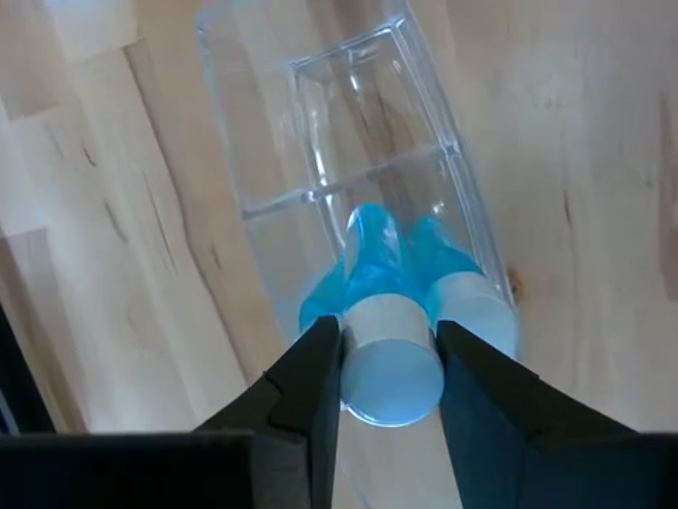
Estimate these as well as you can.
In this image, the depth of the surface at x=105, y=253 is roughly 9.4 inches.
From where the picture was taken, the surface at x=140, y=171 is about 8.8 inches away.
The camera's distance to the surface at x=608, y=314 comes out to 8.0 inches.
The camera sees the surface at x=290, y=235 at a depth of 8.7 inches.
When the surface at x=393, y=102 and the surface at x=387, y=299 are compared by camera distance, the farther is the surface at x=393, y=102.
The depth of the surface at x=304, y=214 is 8.6 inches.
